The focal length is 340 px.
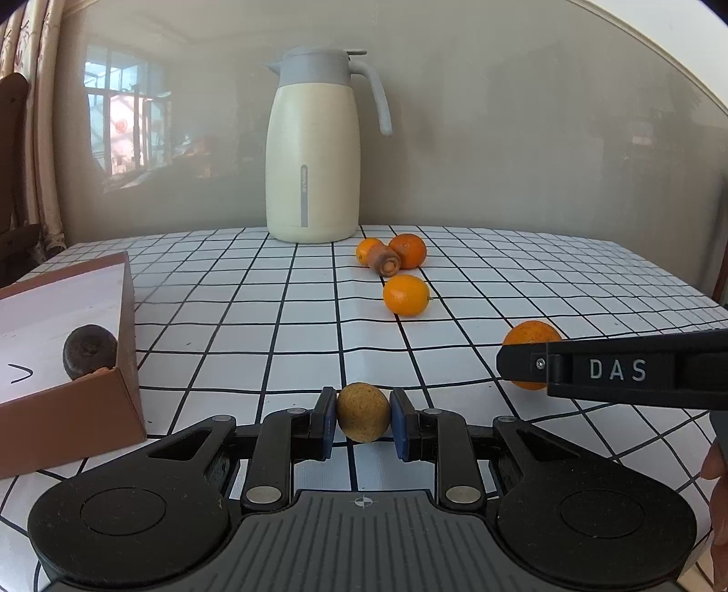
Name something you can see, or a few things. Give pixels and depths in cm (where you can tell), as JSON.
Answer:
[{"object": "small yellow-brown speckled fruit", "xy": [362, 412], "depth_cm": 13.4}, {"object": "cream thermos jug", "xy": [313, 150], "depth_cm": 38.7}, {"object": "carrot stub", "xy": [387, 260], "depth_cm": 33.8}, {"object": "dark round fruit", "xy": [89, 350], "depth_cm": 16.2}, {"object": "brown cardboard box", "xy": [129, 359]}]

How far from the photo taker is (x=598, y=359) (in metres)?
0.085

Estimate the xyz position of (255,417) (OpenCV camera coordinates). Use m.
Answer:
(-0.058, 0.055, 0.170)

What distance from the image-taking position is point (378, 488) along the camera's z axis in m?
0.135

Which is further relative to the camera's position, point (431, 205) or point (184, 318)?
point (431, 205)

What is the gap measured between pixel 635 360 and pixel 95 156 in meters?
0.771

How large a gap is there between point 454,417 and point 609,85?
0.818m

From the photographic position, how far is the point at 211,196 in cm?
52.3

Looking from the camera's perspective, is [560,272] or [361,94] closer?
[560,272]

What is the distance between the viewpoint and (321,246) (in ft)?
1.432

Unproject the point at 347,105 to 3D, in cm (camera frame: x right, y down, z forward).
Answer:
(-2.1, -27.1, 38.3)

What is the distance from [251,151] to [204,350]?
1.361ft

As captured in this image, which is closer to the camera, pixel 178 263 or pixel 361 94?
pixel 178 263

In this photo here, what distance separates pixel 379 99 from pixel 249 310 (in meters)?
0.326

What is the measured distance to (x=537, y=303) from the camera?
30.9cm

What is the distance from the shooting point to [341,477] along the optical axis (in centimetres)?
14.0

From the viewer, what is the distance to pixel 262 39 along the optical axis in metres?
0.410

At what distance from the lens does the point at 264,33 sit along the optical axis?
0.404 meters
